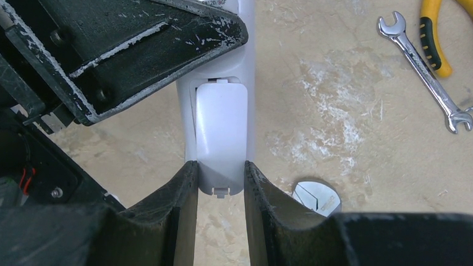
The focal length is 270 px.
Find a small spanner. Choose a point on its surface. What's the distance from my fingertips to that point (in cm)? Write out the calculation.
Where the fingertips would meet: pixel (222, 168), depth ~ 14.8 cm
Small spanner: pixel (394, 32), depth ~ 25.9 cm
Ahead = object depth - fingertip depth = 25.9 - 14.8 = 11.1 cm
Right of the fingertips ~ 16.6 cm
Down from the fingertips ~ -11.2 cm
Straight-line distance = sqrt(ahead**2 + right**2 + down**2) = sqrt(11.1**2 + 16.6**2 + (-11.2)**2) = 22.9 cm
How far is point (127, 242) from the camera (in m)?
0.044
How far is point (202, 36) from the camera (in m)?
0.122
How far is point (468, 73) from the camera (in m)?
0.253
